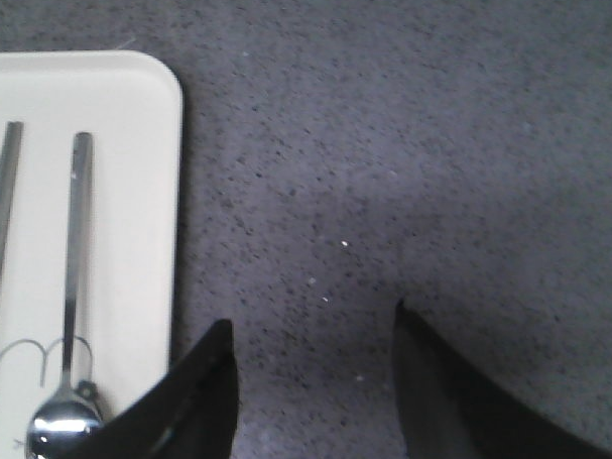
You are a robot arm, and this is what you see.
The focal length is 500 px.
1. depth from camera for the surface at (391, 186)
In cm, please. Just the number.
27.8
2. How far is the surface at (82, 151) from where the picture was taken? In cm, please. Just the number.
27.3
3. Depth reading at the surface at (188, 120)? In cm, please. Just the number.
28.4
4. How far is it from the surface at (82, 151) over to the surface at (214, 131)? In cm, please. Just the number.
7.2
